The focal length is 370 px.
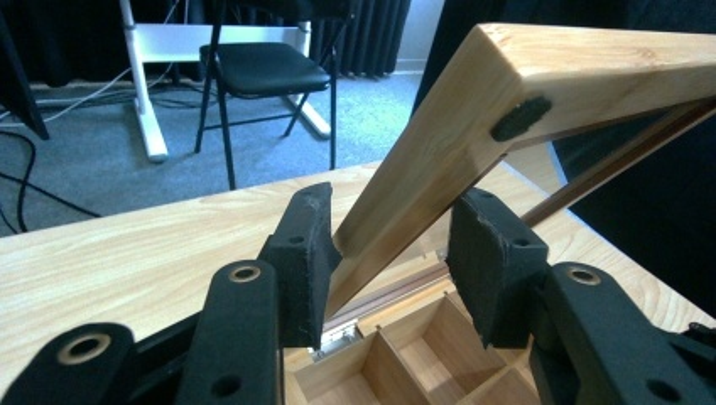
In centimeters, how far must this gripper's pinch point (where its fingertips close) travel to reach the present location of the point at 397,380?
18.7

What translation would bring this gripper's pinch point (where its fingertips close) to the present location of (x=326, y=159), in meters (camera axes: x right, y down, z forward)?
(-0.140, -0.193, 1.493)

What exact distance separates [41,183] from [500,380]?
4.999 ft

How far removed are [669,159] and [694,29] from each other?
33.6 centimetres

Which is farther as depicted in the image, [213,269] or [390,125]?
[390,125]

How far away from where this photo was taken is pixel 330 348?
246mm

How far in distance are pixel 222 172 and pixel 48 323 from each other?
1.186 m

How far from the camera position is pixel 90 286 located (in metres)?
0.328

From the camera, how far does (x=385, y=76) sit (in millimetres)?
2576

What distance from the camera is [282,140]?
1.658 m

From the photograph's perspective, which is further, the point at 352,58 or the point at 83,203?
the point at 352,58

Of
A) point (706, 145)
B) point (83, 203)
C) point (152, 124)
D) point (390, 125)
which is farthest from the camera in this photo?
point (390, 125)

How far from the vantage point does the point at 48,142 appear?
1.387 meters

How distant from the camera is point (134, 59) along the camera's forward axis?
1419 mm

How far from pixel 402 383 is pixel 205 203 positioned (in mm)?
307

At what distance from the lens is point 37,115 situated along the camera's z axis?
1162 mm

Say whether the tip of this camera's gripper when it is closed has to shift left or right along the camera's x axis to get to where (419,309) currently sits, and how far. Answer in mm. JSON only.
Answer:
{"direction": "right", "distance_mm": 39}

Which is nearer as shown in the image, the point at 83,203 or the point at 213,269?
the point at 213,269

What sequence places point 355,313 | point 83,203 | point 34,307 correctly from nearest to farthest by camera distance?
point 355,313
point 34,307
point 83,203

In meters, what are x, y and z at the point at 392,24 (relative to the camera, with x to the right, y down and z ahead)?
(0.229, -1.121, 2.296)

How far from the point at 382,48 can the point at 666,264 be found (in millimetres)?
1927

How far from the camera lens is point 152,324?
12.22 inches

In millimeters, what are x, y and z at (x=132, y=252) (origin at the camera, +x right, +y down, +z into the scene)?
(-224, 50, 363)

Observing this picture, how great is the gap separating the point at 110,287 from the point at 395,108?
6.603 ft

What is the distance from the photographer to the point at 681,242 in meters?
1.015

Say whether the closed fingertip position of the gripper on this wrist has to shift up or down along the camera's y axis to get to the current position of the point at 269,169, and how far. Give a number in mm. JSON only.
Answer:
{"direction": "up", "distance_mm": 138}

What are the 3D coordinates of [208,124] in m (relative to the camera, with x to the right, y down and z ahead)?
(-0.646, -0.341, 1.594)
